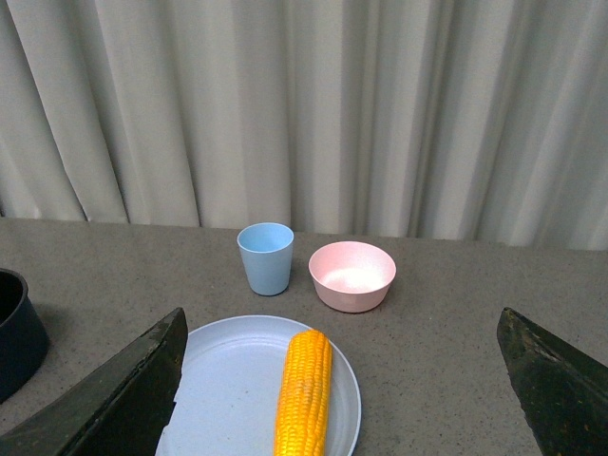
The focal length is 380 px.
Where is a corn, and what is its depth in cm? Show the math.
Pixel: (302, 410)
Edge pixels: (280, 391), (329, 395)
Size in the image = √((329 - 280)² + (395 - 391)²) = 49 px
Physical size ≈ 4.6 cm
Distance = focal length · physical size / size in the image = 380 · 4.6 / 49 = 35.7 cm
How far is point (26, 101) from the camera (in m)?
0.612
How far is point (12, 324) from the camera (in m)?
0.394
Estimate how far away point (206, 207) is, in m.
0.710
